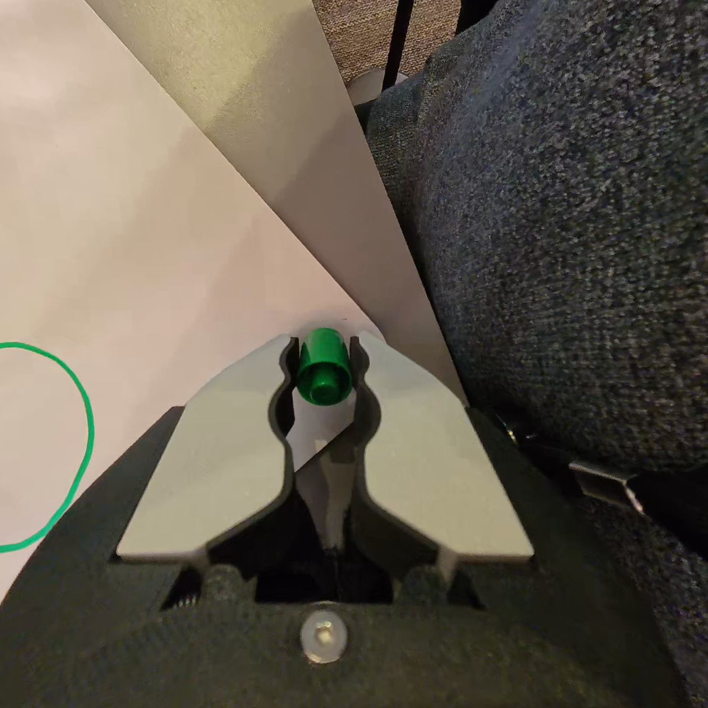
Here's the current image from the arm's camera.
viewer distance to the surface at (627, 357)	0.08 metres
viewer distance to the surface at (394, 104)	0.26 metres
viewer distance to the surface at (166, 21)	0.16 metres
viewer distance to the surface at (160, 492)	0.07 metres
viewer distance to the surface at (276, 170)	0.16 metres
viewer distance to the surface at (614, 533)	0.10 metres
